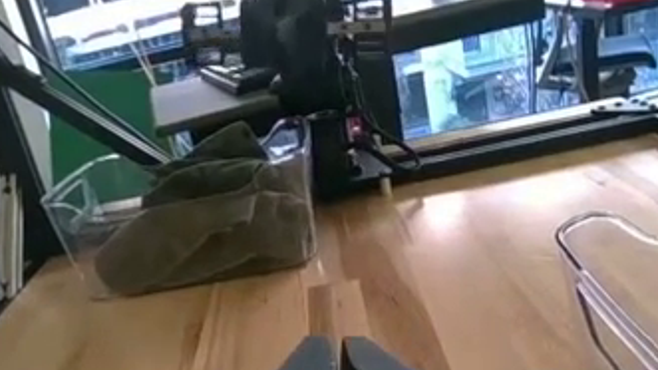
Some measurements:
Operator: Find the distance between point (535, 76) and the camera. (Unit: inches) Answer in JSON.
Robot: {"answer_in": 134}
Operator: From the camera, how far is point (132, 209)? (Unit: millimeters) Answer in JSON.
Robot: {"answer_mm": 591}
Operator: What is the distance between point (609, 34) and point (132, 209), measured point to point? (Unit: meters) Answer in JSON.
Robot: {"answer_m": 3.10}
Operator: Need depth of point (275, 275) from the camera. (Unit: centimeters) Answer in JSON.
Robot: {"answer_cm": 59}
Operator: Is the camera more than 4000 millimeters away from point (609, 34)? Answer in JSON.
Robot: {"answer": false}
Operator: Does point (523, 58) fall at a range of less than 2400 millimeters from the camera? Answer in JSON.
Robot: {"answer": false}
